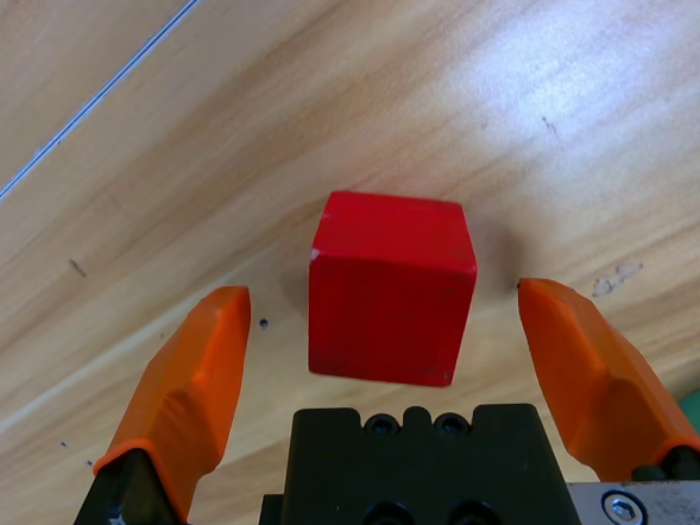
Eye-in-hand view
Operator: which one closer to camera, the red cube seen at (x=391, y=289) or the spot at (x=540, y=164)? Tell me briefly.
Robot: Pretty sure it's the red cube seen at (x=391, y=289).
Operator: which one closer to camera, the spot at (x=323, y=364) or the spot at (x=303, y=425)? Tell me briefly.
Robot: Pretty sure it's the spot at (x=303, y=425).
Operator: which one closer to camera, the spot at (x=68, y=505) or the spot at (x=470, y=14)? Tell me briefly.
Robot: Pretty sure it's the spot at (x=470, y=14).
